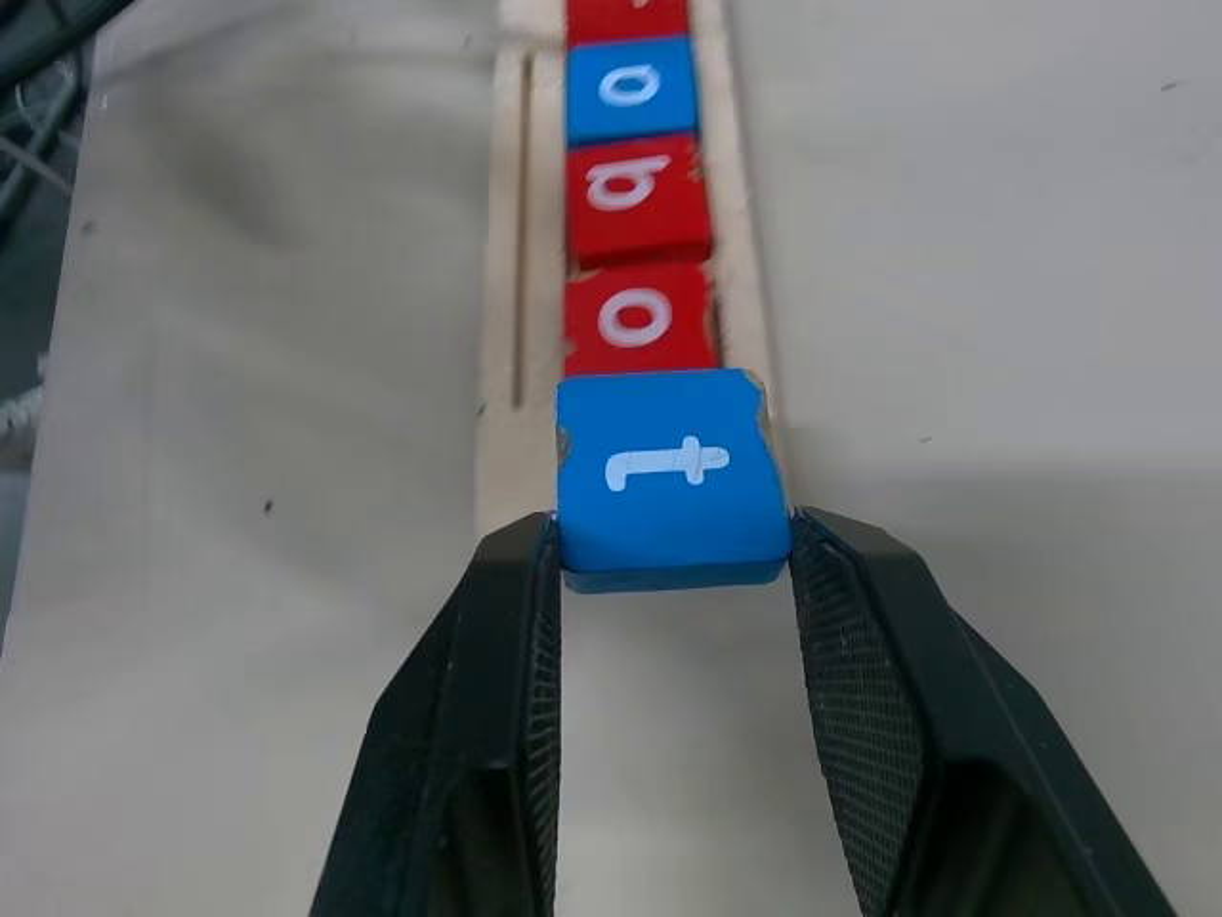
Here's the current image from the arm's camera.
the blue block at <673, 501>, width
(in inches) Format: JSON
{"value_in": 1.2}
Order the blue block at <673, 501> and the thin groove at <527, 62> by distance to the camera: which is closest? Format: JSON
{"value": "blue block"}
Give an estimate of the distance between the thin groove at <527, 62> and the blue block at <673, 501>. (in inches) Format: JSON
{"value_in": 6.3}
